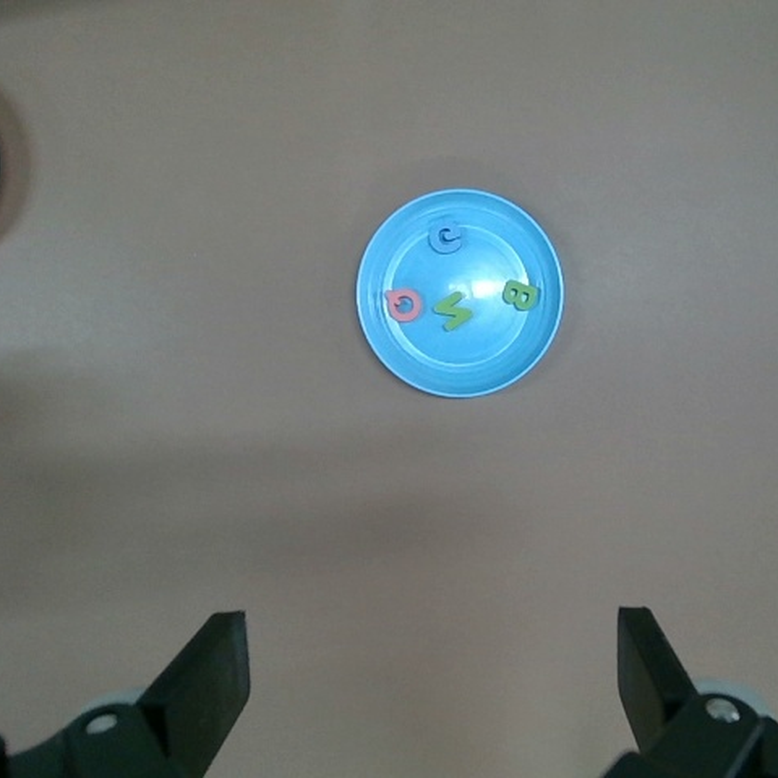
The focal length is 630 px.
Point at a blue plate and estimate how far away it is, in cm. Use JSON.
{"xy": [461, 284], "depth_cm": 62.1}
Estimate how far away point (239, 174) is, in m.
0.618
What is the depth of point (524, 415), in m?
0.633
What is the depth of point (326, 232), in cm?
62.2
